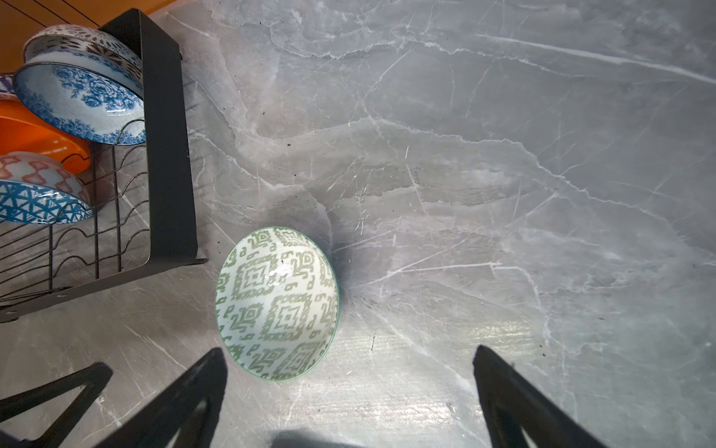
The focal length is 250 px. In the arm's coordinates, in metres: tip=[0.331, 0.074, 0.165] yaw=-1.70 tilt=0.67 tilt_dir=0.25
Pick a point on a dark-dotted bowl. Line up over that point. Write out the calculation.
Dark-dotted bowl: pixel (79, 33)
Spot straight below the gripper: (391, 297)
Offset right in the image ≈ -0.304 m
Offset up in the image ≈ 0.252 m
Image right, in the arm's axes = (cos(yaw), sin(yaw)) = (cos(-1.70), sin(-1.70)) = (-0.129, -0.992)
Image up, in the arm's axes = (-sin(yaw), cos(yaw)) = (0.992, -0.129)
Move = offset right × image right + offset up × image up = -0.304 × (-0.129, -0.992) + 0.252 × (0.992, -0.129) = (0.289, 0.269) m
New position = tip + move = (0.331, 0.074) + (0.289, 0.269) = (0.620, 0.343) m
Distance to move = √(0.289² + 0.269²) = 0.395 m
Lined up already (within 0.02 m)? 0.395 ≥ 0.02, so no
